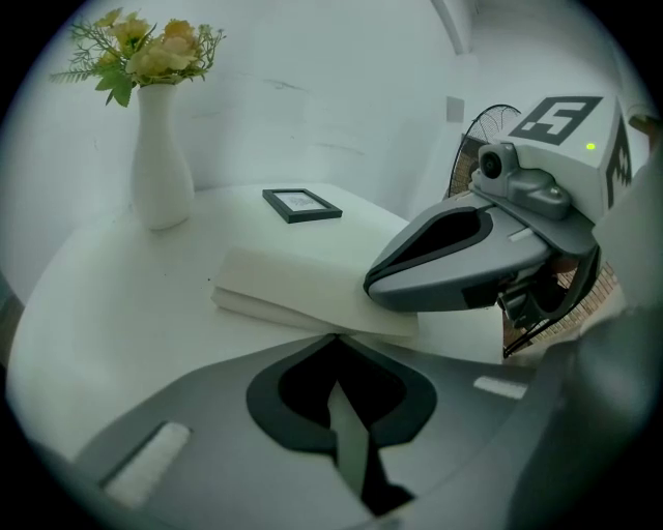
Can you tell how far the point at <208, 149> is from the camera, in millimeters? A rough figure will do. Don't use digits.
two hundred fifty-nine millimetres
At what distance from the camera does the point at <339, 162> appear, in millimeters? A rough figure will do. Don't use digits.
five hundred thirty-four millimetres
How far is the point at <392, 174> from me, looking through this camera, in millimeters? A rough figure will do. Don't use digits.
eight hundred thirteen millimetres
So how far away from us is the point at <281, 245> in this picture, in millimeters? A rough figure will do. Don't use digits.
one hundred eighty-eight millimetres
